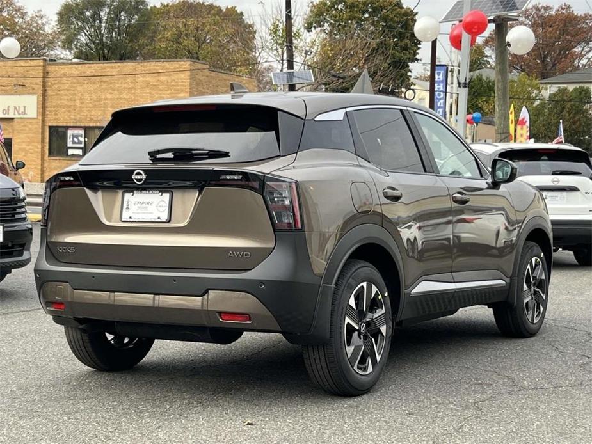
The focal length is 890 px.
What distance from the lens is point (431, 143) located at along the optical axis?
6172mm

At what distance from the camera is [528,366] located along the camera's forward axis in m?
6.05

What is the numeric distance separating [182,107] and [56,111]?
126 feet

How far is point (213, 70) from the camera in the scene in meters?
40.3

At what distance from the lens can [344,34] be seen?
51062mm

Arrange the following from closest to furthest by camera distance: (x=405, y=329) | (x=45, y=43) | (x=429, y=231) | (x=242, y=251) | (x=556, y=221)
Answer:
(x=242, y=251) < (x=429, y=231) < (x=405, y=329) < (x=556, y=221) < (x=45, y=43)

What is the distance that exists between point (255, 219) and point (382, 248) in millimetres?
985

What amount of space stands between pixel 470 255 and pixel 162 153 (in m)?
2.46

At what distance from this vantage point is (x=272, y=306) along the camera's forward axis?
451 centimetres

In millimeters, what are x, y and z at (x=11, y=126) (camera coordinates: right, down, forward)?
(-13608, -4551, 42625)

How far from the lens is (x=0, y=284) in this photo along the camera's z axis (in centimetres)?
1038

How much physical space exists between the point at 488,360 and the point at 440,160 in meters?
1.44

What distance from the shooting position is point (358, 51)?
47062 mm

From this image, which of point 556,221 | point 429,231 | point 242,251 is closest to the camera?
point 242,251

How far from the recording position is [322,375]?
488cm

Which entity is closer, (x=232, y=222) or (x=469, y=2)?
(x=232, y=222)

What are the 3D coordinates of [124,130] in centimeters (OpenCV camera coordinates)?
(-101, -54, 525)

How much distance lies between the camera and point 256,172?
4.57 metres

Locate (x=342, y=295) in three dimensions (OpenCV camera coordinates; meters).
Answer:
(0.25, 0.40, 4.80)

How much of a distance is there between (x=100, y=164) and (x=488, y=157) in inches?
318

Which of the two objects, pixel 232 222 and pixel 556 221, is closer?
pixel 232 222

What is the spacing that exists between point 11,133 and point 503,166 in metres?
39.2

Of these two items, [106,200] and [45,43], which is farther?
[45,43]
